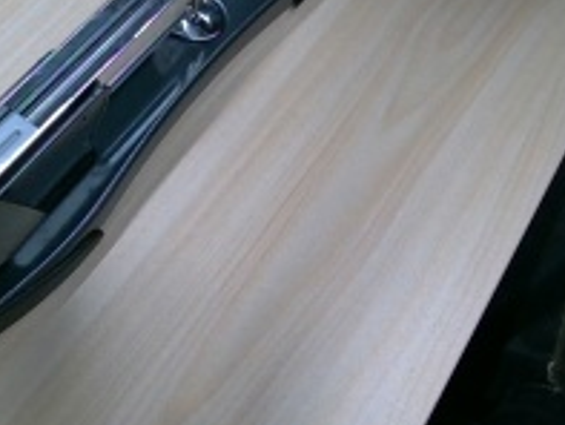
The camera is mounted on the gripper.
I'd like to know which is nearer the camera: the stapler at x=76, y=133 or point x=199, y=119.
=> stapler at x=76, y=133
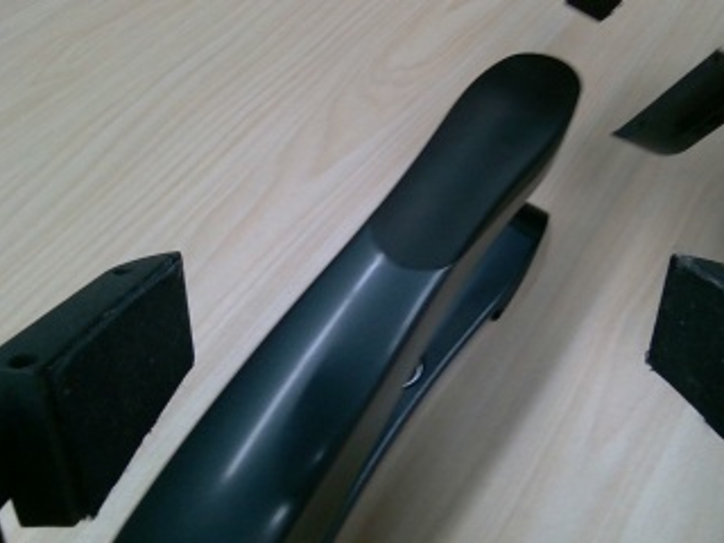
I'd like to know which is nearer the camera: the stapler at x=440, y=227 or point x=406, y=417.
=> stapler at x=440, y=227
